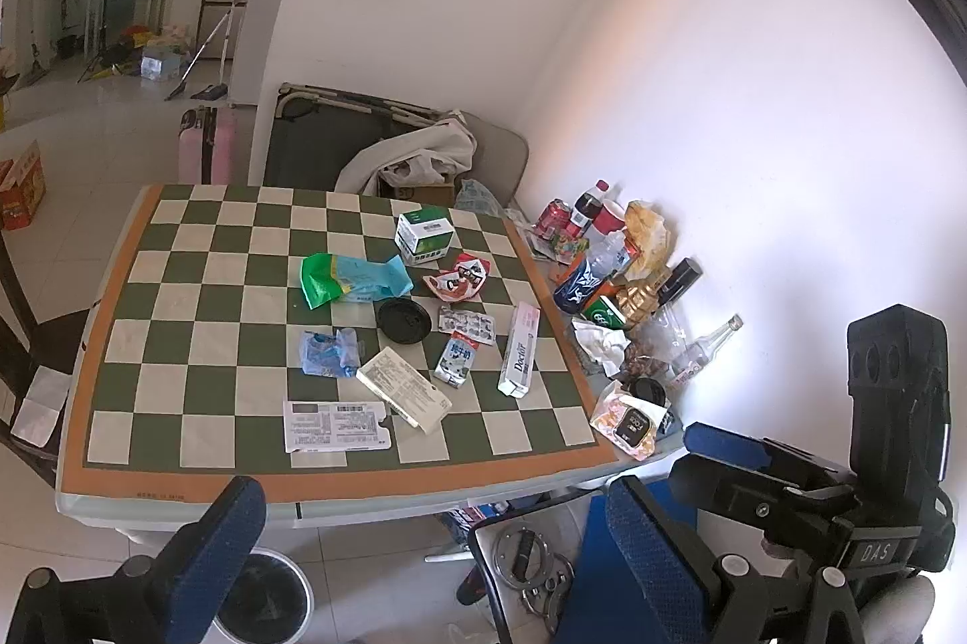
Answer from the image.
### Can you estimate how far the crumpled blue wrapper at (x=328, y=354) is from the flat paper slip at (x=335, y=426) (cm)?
approximately 12.4 centimetres

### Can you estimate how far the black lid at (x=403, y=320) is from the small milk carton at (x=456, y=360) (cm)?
approximately 11.8 centimetres

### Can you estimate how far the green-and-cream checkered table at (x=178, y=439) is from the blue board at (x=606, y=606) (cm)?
approximately 86.6 centimetres

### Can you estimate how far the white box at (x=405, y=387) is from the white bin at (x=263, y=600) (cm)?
approximately 71.4 centimetres

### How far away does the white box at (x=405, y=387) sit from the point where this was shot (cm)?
approximately 65.9 centimetres

